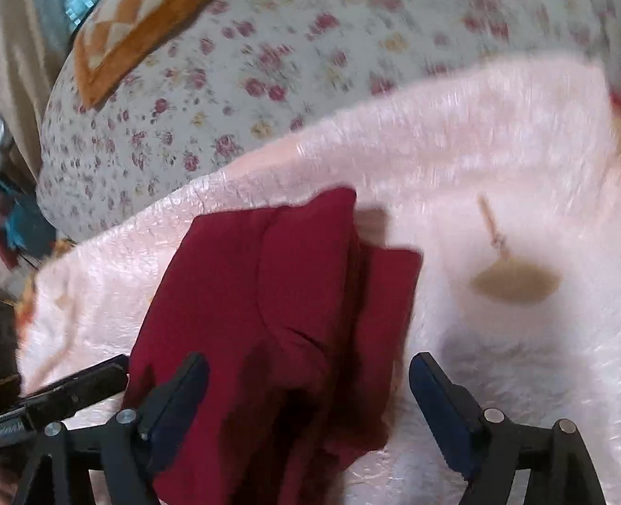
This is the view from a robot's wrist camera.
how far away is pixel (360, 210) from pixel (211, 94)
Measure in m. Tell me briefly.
The distance is about 0.245 metres.

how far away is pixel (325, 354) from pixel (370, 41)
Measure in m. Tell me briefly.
The distance is about 0.298 metres.

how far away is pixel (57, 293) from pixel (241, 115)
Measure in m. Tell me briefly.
The distance is about 0.566 metres.

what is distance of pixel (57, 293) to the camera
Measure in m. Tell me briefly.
The depth is 0.456 metres.

